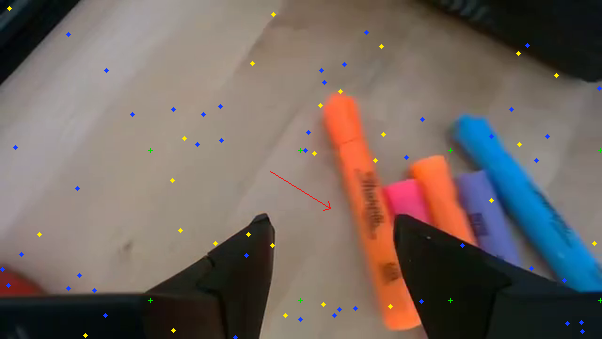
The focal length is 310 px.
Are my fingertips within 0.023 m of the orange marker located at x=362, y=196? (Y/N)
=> N.
